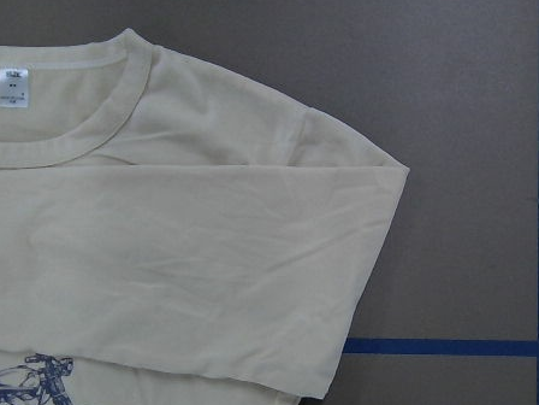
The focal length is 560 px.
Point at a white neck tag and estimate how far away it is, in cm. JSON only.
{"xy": [13, 77], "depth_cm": 37.4}
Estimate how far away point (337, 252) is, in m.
0.352
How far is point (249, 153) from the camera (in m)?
0.361
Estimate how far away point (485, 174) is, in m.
0.360
